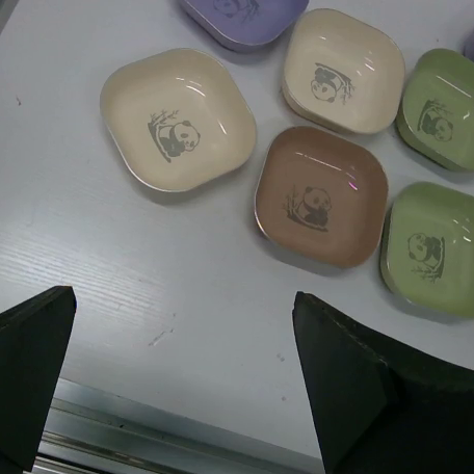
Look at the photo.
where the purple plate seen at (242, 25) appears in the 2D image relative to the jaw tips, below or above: Above
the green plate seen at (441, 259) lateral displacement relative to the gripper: Right by 29.0 cm
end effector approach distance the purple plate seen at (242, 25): 42.9 cm
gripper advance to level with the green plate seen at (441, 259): 21.7 cm
